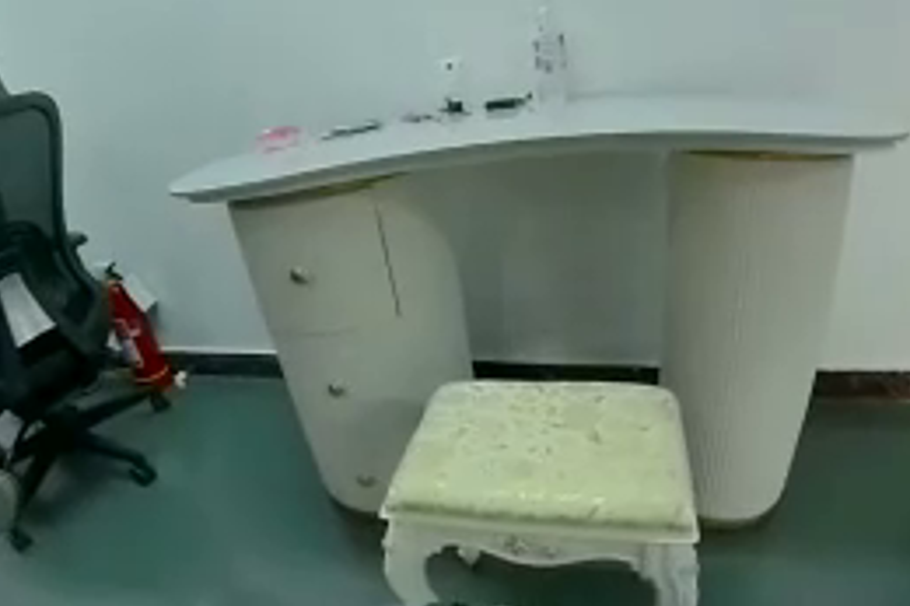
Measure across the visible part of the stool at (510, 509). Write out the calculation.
Real size ≈ 33.8 cm
Endpoints: (383, 506), (694, 514)
Size in the image = √((694 - 383)² + (514 - 506)²) = 311 px
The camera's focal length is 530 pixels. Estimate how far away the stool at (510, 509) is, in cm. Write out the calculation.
Distance = focal length × real size / size in the image = 530 × 33.8 / 311 = 57.6 cm
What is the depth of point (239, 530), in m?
1.11
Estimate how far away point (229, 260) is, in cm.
142.8
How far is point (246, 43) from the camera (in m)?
1.09
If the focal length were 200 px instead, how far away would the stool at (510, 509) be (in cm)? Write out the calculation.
Distance = focal length × real size / size in the image = 200 × 33.8 / 311 = 21.7 cm
